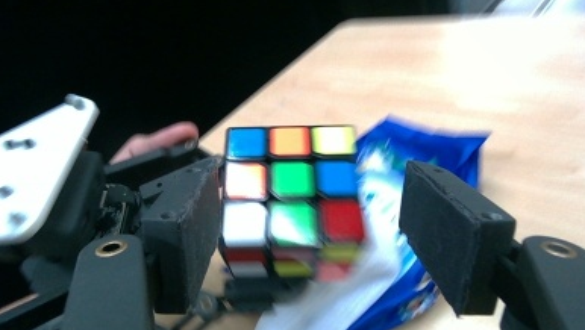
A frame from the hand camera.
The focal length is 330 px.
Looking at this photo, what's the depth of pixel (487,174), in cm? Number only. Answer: 27.0
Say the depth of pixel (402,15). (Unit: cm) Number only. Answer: 136.3
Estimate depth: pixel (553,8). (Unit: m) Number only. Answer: 1.579
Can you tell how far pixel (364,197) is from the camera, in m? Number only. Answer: 0.259
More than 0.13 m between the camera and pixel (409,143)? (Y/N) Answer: Y
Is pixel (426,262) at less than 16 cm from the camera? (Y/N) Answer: Y
